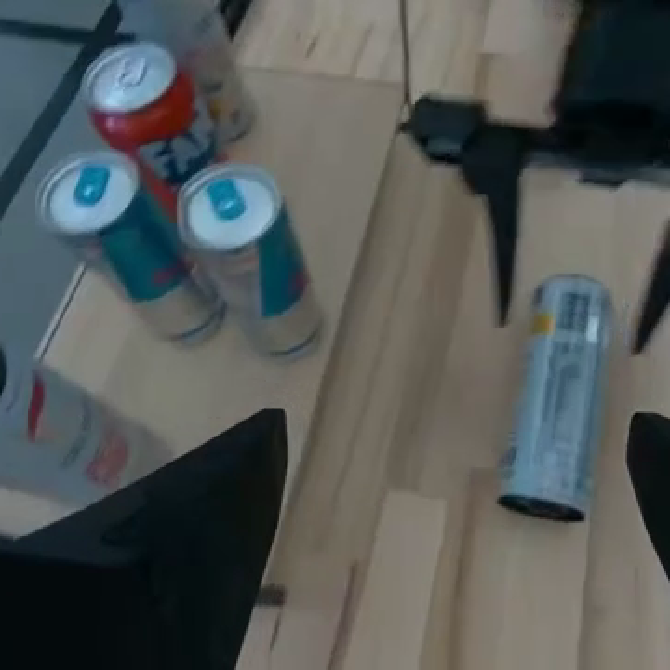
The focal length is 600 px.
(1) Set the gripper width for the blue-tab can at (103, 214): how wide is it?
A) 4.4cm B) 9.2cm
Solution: A)
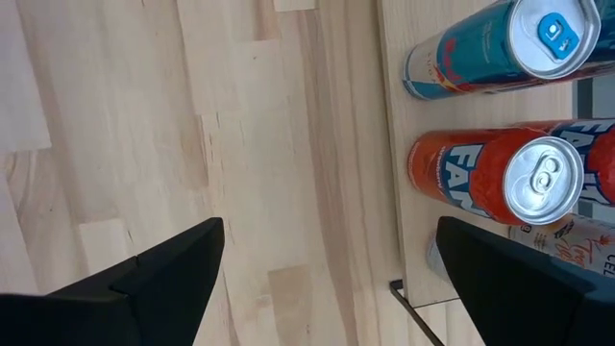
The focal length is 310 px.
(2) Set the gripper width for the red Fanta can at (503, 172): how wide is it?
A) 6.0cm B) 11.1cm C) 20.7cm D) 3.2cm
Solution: A)
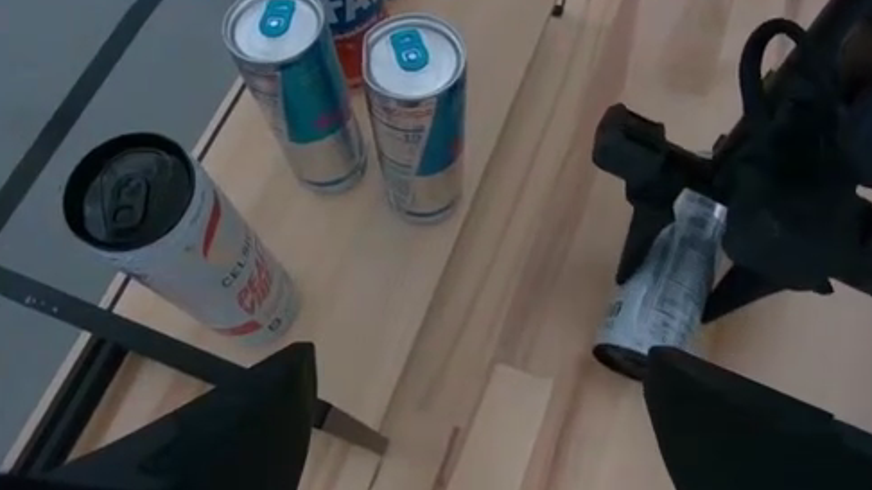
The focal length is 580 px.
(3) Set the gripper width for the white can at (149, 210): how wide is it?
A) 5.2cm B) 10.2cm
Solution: A)
